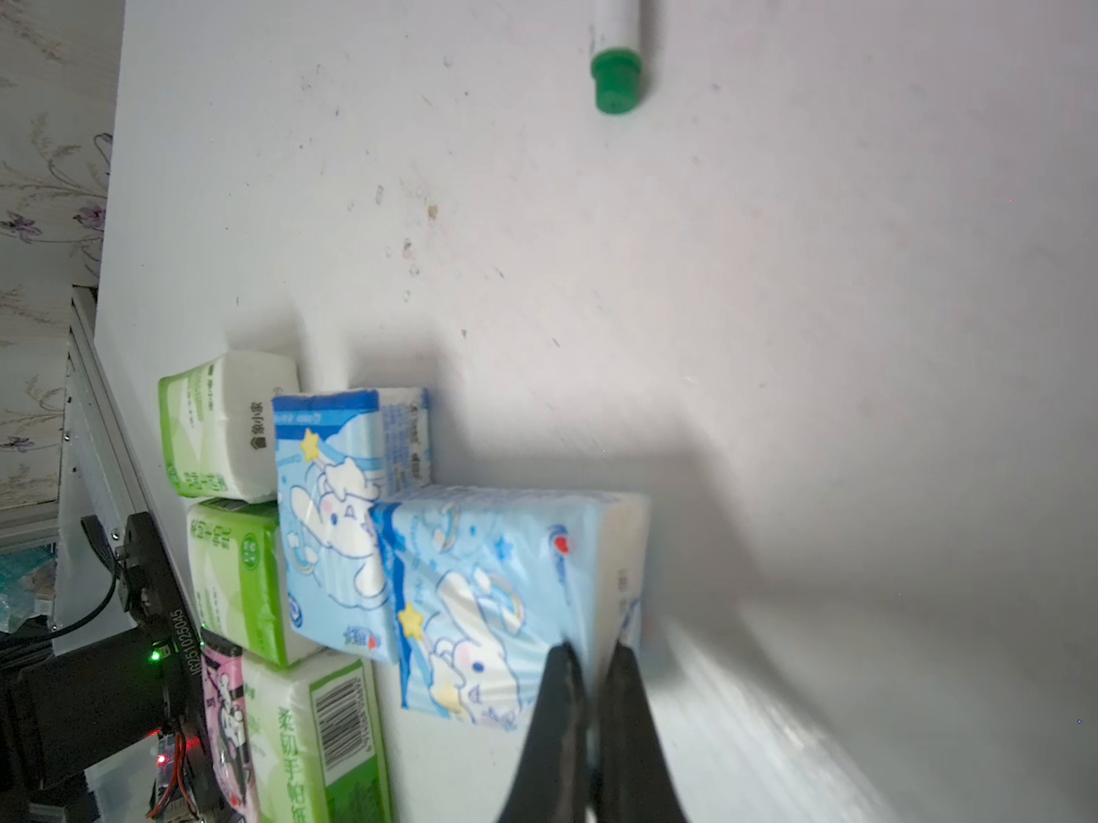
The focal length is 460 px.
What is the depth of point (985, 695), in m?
0.074
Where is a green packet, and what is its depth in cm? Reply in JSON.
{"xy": [313, 712], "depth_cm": 15.9}
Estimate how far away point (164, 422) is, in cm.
19.7
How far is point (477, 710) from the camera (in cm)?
10.3
